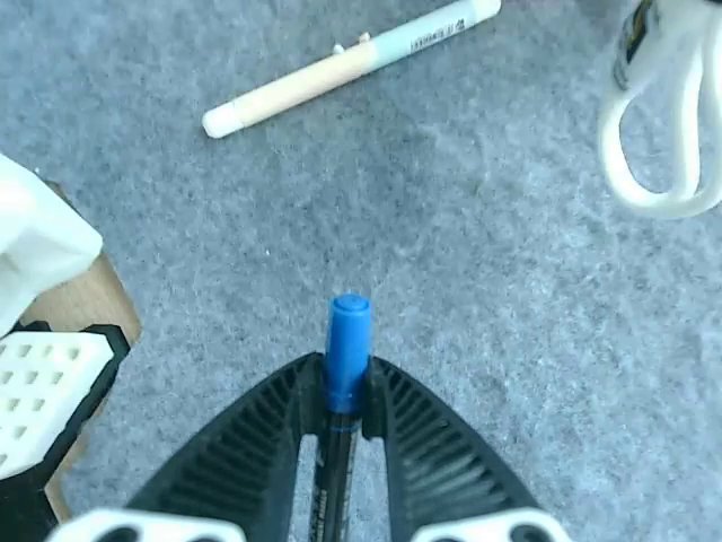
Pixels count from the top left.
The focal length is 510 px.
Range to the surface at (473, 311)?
21.1 centimeters
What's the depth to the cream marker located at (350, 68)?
21.6 centimeters
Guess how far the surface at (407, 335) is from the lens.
20.8 centimeters
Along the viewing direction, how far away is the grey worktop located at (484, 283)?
21.3 centimeters
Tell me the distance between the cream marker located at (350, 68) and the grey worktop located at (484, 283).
10.7 centimeters
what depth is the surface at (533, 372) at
20.7 centimeters
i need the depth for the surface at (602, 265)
21.7 centimeters
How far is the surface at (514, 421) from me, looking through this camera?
20.3 centimeters
